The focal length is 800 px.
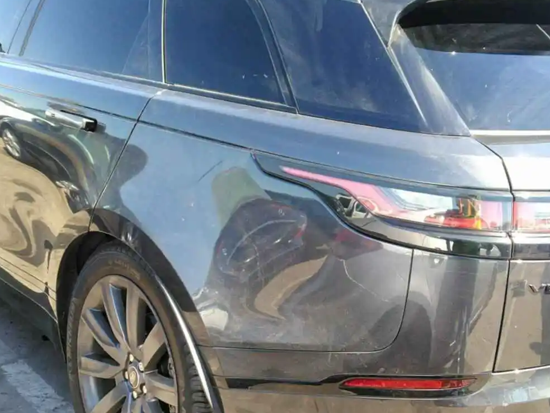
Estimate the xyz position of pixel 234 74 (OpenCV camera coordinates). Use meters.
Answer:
(-0.12, -0.39, 2.43)

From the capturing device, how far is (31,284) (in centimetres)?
324

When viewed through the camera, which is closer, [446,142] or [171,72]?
[446,142]

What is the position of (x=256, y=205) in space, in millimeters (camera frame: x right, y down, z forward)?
(-48, -2, 2105)

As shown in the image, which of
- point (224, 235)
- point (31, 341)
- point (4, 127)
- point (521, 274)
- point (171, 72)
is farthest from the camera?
point (31, 341)

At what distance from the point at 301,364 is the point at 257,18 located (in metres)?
1.03

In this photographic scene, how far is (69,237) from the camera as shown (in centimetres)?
285

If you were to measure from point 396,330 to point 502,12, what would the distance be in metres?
0.99

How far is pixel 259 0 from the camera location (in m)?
2.41

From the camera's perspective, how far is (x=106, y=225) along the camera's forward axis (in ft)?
8.53

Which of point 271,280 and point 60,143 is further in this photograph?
point 60,143

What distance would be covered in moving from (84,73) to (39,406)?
145cm

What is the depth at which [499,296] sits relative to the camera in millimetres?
1850

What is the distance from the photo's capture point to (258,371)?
2144 millimetres

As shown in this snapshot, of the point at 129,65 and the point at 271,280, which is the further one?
the point at 129,65

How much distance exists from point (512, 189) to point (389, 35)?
55 cm

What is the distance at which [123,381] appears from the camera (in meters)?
2.74

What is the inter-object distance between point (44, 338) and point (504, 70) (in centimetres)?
279

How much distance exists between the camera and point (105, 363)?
9.23 feet

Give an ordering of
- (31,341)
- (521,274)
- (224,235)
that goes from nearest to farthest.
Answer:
(521,274) < (224,235) < (31,341)

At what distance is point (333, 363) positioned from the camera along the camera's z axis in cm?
200

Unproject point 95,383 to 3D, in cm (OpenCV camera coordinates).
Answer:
(-66, 65, 292)

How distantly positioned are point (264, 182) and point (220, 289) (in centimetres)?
33
